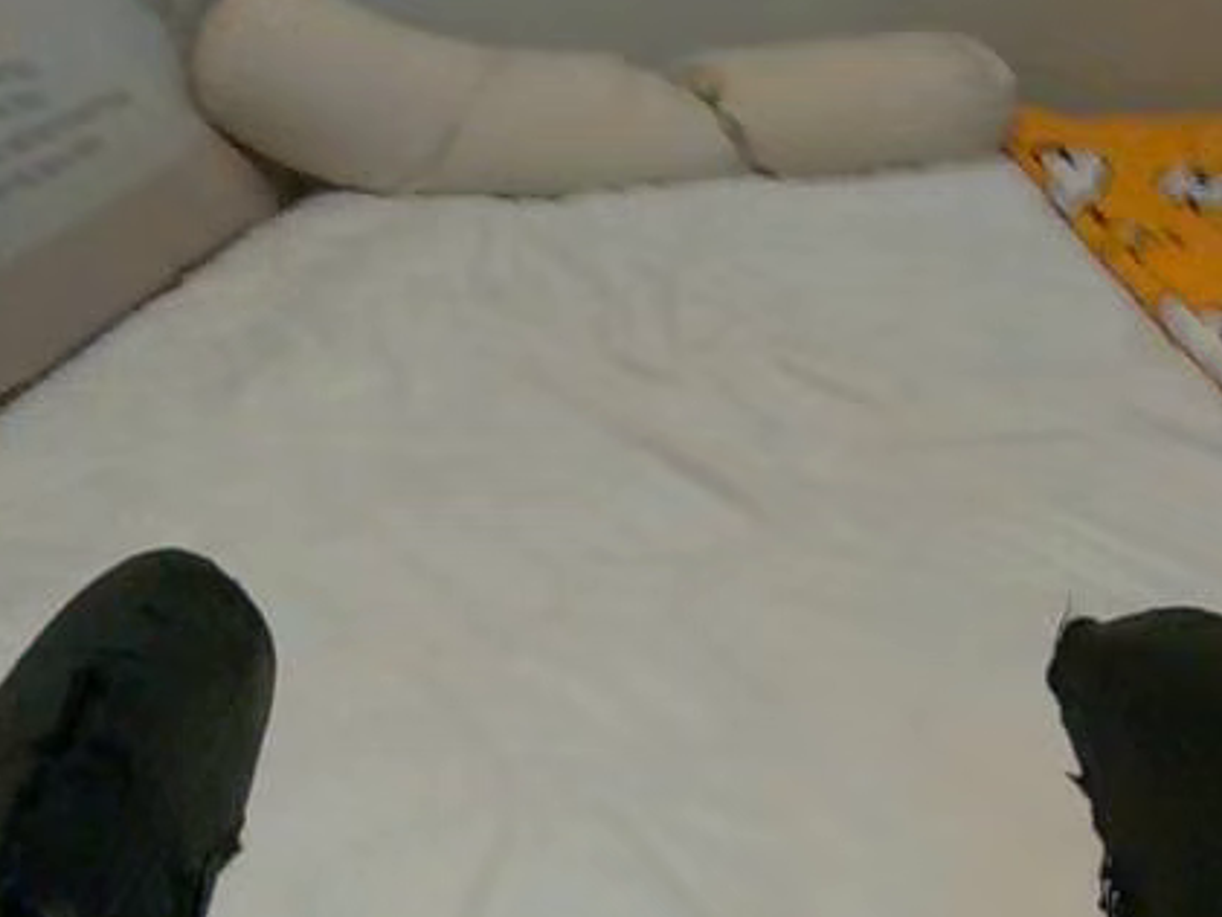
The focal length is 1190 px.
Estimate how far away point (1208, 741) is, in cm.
8.2
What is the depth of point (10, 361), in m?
0.748
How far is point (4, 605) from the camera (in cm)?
53.9
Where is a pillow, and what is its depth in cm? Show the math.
Pixel: (863, 105)
Edges: (722, 118), (1014, 89)
Size in pixels = sqrt((1014 - 722)^2 + (118 - 89)^2) = 293 px
Actual size: about 25.5 cm
Distance = focal length * actual size / size in pixels = 1190 * 25.5 / 293 = 103.6 cm
